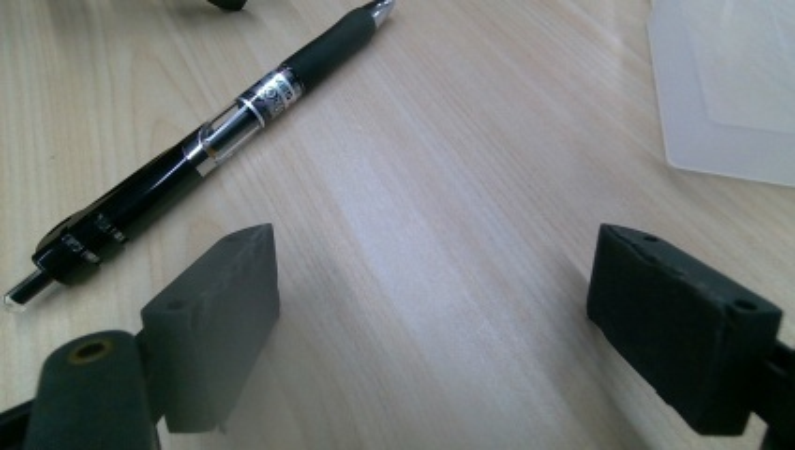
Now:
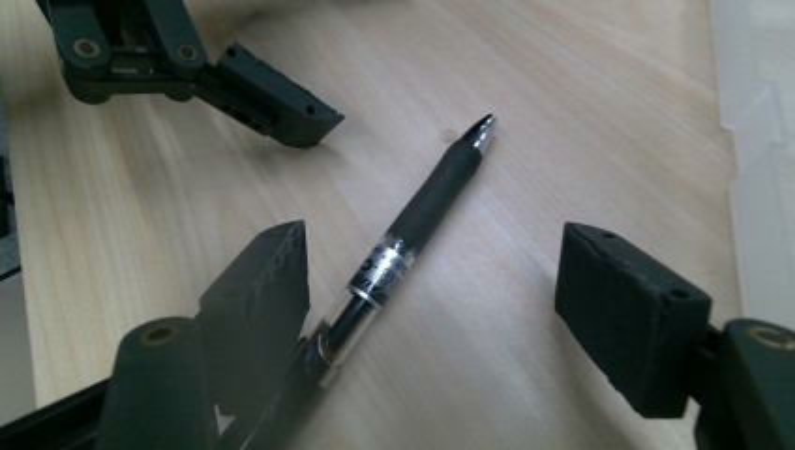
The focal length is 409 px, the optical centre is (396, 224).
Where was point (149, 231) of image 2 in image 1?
[60, 60]
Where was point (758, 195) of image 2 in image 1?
[594, 79]
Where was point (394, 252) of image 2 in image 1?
[281, 76]
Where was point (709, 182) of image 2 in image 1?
[560, 68]
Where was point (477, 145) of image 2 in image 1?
[374, 16]
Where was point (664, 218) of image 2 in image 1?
[519, 88]
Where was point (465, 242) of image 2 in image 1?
[351, 91]
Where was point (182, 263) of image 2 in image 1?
[89, 86]
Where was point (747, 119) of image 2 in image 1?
[599, 29]
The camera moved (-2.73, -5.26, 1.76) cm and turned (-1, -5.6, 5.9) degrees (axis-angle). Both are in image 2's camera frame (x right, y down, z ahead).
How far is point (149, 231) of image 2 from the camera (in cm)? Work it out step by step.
Same point in image 1: (60, 60)
Lens distortion: small
Corrected for the turn = (60, 60) rotated by (1, 5.6, -5.9) degrees = (106, 95)
Shift in y = 95 - 231 = -136 px
Pixels from centre = 95 - 224 = -129 px
Depth = (focal length × move down - pixels from centre × move ahead) / shift = (409 × (-5.26) - (-129) × 1.76) / (-136) = (-2151.34 - (-227.04)) / (-136) = -1924.3 / (-136) = 14.1 cm
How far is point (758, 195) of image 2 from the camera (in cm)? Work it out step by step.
Same point in image 1: (594, 79)
Lens distortion: small
Corrected for the turn = (594, 79) rotated by (1, 5.6, -5.9) degrees = (630, 40)
Shift in y = 40 - 195 = -155 px
Pixels from centre = 40 - 224 = -184 px
Depth = (focal length × move down - pixels from centre × move ahead) / shift = (409 × (-5.26) - (-184) × 1.76) / (-155) = (-2151.34 - (-323.84)) / (-155) = -1827.5 / (-155) = 11.8 cm
